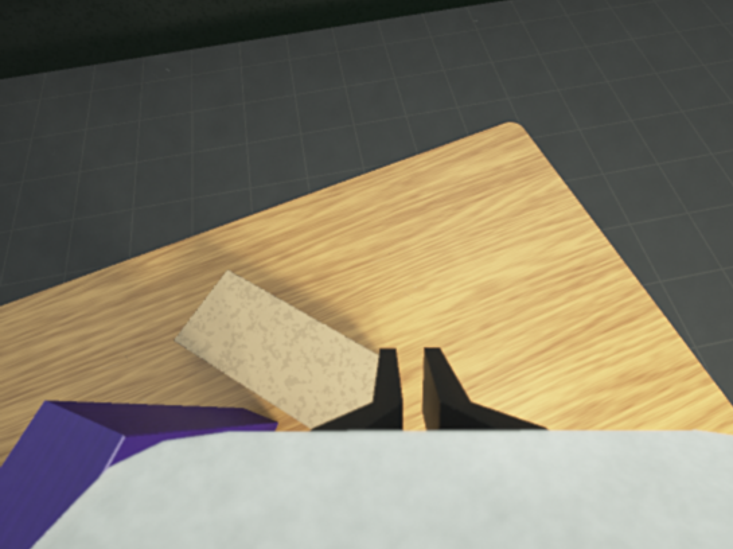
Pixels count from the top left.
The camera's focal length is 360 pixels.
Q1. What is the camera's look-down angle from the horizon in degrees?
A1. 69

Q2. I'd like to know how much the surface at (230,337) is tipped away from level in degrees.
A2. 0

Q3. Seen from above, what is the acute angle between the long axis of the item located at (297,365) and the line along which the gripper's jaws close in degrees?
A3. 29

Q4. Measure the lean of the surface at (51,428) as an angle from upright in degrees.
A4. 90

